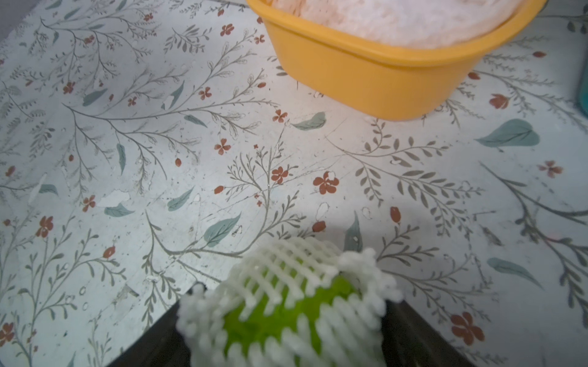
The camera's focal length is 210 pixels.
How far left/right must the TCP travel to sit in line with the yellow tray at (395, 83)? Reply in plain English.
5.4 centimetres right or so.

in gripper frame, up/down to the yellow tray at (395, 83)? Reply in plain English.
Jog 8.2 centimetres up.

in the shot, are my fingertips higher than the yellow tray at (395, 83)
No.

